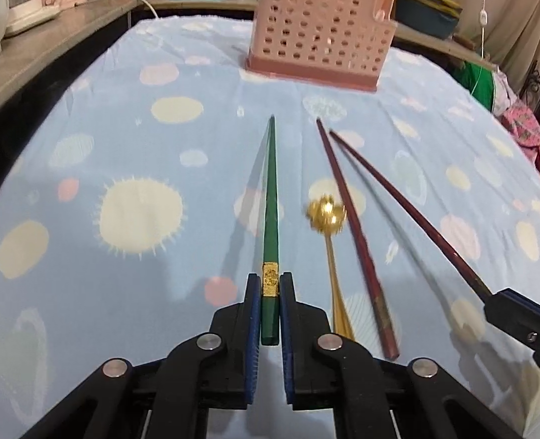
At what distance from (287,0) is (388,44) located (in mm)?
151

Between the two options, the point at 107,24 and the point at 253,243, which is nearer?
the point at 253,243

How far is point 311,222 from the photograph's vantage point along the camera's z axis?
217 mm

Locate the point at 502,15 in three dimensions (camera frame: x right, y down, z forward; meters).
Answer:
(1.081, -0.916, 0.865)

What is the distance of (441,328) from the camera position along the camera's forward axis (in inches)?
6.76

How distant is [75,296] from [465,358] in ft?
0.816

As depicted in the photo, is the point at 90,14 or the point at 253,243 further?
the point at 90,14

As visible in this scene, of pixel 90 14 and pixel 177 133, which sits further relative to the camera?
pixel 90 14

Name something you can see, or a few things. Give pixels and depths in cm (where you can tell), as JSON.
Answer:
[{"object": "desk", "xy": [443, 156], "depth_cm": 30.3}, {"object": "pink utensil basket", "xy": [319, 32], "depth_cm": 31.8}, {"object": "green chopstick", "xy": [270, 197]}]

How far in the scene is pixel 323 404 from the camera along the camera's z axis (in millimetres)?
70

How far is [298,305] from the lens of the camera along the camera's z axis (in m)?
0.104

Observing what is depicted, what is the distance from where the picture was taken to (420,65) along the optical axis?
554 millimetres

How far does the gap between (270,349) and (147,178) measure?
0.151 metres

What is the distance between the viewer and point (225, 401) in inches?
2.66

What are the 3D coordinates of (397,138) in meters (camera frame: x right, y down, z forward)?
(0.141, -0.088, 0.311)

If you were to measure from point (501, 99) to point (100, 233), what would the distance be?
129.1cm

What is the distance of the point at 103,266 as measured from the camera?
169 millimetres

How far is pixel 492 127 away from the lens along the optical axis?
40.8cm
